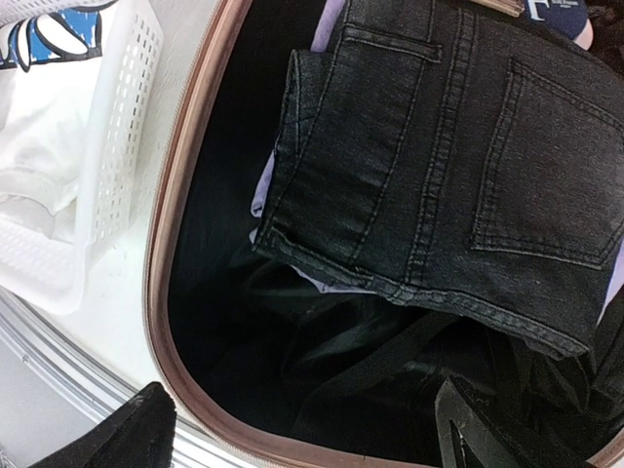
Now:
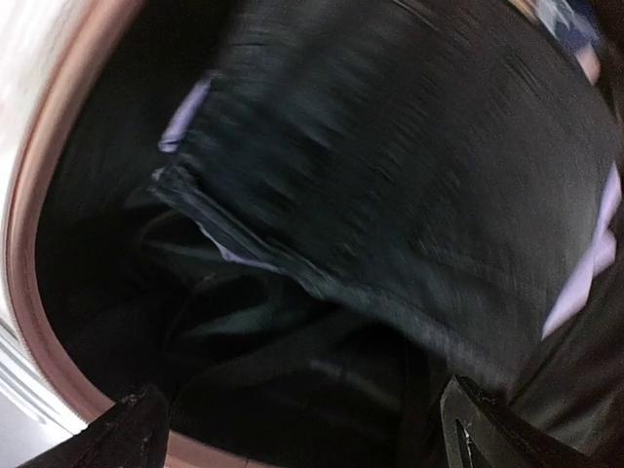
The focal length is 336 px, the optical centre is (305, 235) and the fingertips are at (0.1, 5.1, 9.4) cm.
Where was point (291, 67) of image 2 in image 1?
[336, 130]
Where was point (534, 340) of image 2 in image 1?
[598, 307]
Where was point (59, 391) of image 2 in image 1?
[204, 422]
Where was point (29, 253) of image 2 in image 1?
[164, 315]
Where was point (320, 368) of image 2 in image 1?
[416, 368]
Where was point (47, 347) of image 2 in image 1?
[187, 388]
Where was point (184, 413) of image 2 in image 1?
[306, 425]
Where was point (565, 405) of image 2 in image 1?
out of view
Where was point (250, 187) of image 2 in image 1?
[328, 231]
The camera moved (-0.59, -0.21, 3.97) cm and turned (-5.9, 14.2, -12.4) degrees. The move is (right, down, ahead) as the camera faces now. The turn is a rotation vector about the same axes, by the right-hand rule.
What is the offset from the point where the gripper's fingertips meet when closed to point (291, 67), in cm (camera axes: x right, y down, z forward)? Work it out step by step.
Match in image 1: (336, 130)
Lens distortion: too large to triangulate
Depth ~ 13.8 cm
Right of the camera ~ -0.6 cm
Down from the camera ~ -7.5 cm
Offset = (right, down, depth) - fingertips = (-0.6, -7.5, 13.8) - (0.1, 5.1, 9.4) = (-0.7, -12.6, 4.4) cm
Is that point where the fingertips would close? no
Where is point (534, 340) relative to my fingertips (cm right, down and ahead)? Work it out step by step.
Match in image 1: (598, 307)
Lens distortion: too large to triangulate
Depth ~ 17.6 cm
Right of the camera ~ 15.0 cm
Down from the camera ~ 6.9 cm
Offset = (right, down, depth) - fingertips = (15.0, 6.9, 17.6) - (0.1, 5.1, 9.4) = (14.9, 1.8, 8.2) cm
Is that point where the fingertips would close? no
